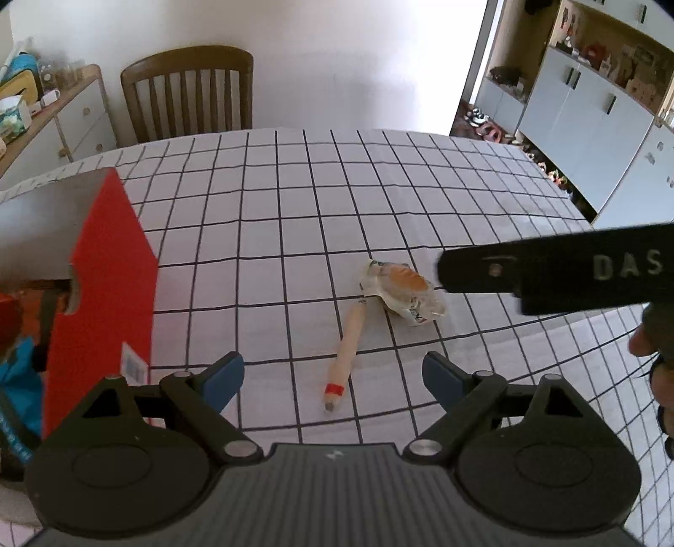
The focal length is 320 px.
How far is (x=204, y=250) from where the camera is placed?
0.830 feet

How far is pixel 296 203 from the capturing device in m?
0.30

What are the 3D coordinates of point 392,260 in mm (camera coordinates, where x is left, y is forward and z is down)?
(-50, 265, -18)

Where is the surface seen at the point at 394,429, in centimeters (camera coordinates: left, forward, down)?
(-3.8, 18.2, 9.5)

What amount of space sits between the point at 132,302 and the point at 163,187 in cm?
17.7

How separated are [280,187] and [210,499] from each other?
0.30 metres

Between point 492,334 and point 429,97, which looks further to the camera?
point 429,97

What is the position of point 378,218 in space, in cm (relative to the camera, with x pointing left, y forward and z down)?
(-4.3, 29.5, -6.0)

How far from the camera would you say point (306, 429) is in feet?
0.58

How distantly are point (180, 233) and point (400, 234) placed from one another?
0.20 meters

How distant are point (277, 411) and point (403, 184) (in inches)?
10.45

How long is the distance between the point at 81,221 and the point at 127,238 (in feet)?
0.16

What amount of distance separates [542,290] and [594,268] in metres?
0.02

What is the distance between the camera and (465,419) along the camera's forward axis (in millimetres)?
65

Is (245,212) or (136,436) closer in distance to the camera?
(136,436)

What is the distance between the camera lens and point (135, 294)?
0.18 m

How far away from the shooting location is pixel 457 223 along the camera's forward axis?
11.94 inches

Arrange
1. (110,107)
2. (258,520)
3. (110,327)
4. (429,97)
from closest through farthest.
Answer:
1. (258,520)
2. (110,327)
3. (110,107)
4. (429,97)

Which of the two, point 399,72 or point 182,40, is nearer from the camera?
point 182,40

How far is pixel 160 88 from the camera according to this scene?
718 millimetres

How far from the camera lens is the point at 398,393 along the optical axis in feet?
0.65

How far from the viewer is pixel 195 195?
0.29m

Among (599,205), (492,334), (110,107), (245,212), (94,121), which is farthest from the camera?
(599,205)
